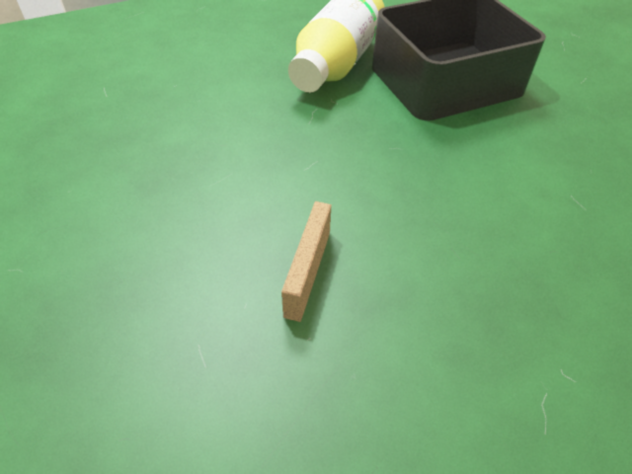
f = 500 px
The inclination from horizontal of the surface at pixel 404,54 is 90°.
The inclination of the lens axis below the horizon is 50°.
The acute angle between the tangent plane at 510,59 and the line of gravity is 0°.
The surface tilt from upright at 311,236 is 90°.
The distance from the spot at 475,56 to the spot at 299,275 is 9 inches.
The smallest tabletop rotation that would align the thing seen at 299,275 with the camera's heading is 14°.
